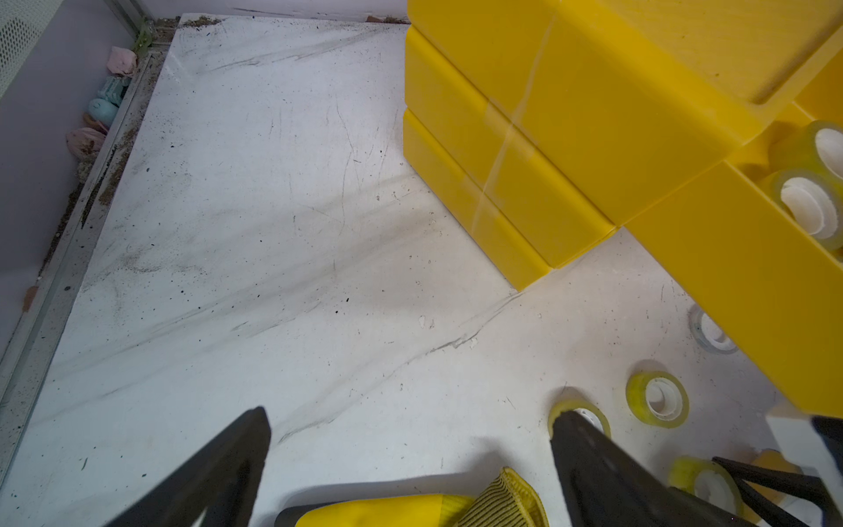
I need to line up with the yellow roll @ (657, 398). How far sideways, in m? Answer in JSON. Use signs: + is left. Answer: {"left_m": -0.237}
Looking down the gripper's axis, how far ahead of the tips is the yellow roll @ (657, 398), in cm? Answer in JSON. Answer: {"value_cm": 13.9}
